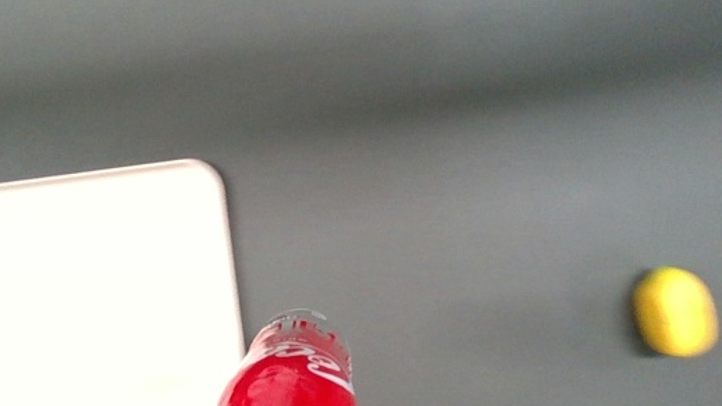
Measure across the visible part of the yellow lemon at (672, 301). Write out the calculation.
Physical size: about 8.4 cm
Opposite edges: (672, 266), (672, 356)
Size in the image = 356 - 266 = 90 px
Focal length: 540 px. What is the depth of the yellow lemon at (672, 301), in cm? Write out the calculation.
Distance = focal length * physical size / size in the image = 540 * 8.4 / 90 = 50.4 cm
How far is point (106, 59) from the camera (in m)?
0.514
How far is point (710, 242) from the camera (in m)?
0.512
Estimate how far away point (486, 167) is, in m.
0.513
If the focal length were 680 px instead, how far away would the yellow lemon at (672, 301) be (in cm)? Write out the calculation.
Distance = focal length * physical size / size in the image = 680 * 8.4 / 90 = 63.5 cm
